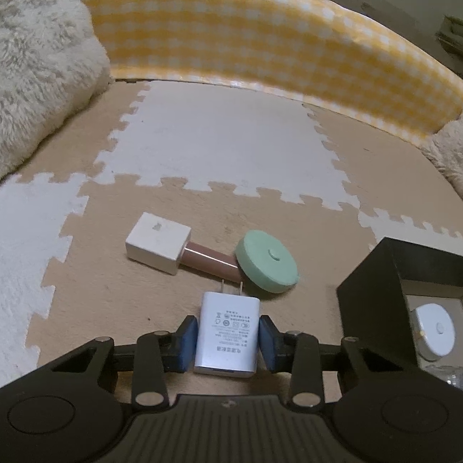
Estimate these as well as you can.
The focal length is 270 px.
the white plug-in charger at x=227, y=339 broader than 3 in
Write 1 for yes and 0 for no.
0
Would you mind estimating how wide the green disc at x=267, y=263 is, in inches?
Probably around 1.9 in.
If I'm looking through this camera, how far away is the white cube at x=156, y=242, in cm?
Roughly 17.9 cm.
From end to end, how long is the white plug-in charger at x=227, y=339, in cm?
Somewhere around 4.6 cm.
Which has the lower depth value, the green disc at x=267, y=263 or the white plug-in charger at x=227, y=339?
It's the white plug-in charger.
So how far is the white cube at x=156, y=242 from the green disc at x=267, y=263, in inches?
It comes to 3.0 in.
